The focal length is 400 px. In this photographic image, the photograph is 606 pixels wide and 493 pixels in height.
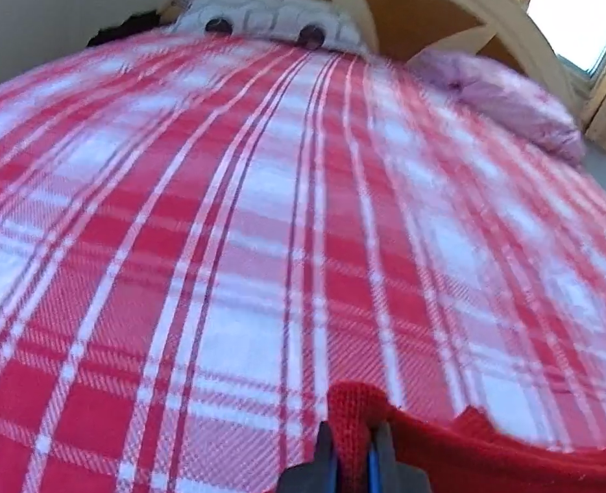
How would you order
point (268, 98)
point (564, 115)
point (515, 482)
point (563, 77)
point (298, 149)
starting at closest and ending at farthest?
point (515, 482) < point (298, 149) < point (268, 98) < point (564, 115) < point (563, 77)

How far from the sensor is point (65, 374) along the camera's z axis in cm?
15.4

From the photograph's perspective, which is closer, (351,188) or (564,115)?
(351,188)

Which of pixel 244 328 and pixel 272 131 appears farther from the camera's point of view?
pixel 272 131

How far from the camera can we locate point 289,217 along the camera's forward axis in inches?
11.52

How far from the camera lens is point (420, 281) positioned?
275 millimetres

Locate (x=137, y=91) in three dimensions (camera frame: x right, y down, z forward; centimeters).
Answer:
(-22.3, -21.7, 47.6)

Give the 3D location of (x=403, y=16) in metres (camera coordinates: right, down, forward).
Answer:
(0.352, -0.934, 1.352)

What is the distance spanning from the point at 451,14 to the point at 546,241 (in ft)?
4.268

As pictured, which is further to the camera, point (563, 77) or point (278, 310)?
point (563, 77)

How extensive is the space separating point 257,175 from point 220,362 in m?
0.190

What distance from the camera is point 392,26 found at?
54.46 inches

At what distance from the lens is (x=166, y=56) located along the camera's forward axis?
2.213 feet

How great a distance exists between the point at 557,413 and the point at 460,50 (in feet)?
5.105

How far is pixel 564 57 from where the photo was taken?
139.2 cm

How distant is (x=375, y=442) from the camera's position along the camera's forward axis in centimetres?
9.6

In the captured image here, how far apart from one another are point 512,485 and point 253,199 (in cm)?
25.3

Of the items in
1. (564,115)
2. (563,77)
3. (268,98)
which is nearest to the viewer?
(268,98)

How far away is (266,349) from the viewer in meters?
0.195

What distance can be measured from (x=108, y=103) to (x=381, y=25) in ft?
4.282

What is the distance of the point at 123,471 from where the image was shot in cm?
12.7

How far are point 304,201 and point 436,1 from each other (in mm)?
1454

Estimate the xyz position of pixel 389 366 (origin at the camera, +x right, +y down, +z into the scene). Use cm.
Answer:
(4.7, 6.5, 20.5)
